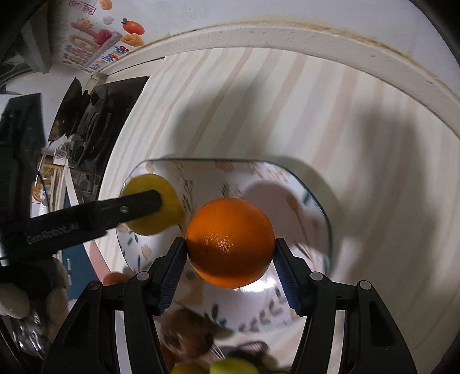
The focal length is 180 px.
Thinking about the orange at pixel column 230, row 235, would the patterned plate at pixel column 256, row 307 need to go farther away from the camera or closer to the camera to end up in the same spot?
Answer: closer
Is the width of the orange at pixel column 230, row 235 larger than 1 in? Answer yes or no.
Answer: yes
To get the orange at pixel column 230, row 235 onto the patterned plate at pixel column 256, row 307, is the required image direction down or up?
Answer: down
